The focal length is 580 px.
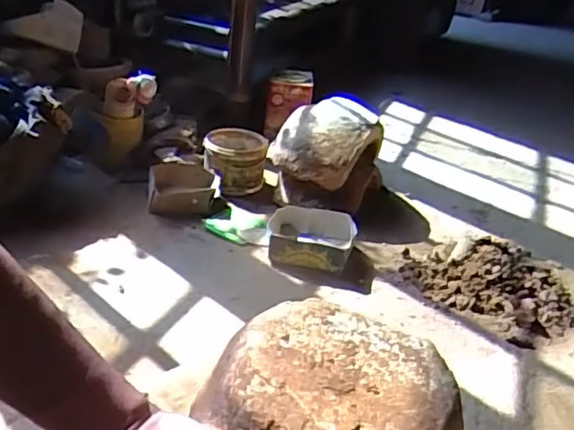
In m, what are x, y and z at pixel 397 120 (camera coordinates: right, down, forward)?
(0.452, -0.387, 2.358)

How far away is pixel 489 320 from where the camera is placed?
1.23m

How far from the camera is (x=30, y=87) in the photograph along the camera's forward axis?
1424mm

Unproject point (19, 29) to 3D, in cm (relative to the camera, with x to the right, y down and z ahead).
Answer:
(-81.3, -56.3, 175.5)

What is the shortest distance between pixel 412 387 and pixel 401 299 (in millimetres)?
814

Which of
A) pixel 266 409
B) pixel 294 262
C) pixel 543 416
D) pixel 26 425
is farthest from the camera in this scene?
pixel 294 262

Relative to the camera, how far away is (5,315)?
357 mm

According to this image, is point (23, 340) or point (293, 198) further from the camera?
point (293, 198)

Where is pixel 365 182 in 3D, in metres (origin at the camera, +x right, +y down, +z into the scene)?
(0.222, -0.090, 1.627)

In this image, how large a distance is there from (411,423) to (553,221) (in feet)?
4.52

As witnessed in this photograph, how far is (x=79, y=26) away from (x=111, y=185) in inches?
19.61

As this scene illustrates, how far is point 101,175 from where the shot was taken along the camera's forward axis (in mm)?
1697

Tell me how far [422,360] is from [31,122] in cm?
118.5

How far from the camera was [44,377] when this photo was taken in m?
0.37

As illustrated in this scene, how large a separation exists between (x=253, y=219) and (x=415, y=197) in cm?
51.8

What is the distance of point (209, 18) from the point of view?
1940 millimetres

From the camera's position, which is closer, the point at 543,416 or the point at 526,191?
the point at 543,416

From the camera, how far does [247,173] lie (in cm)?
164.3

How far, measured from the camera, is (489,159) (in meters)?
2.05

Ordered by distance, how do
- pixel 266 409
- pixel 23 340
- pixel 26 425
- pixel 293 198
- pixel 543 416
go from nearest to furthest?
pixel 23 340, pixel 266 409, pixel 26 425, pixel 543 416, pixel 293 198

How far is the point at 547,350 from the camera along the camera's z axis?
3.826ft

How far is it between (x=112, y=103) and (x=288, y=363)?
4.459 ft

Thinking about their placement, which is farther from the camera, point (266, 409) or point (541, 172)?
point (541, 172)
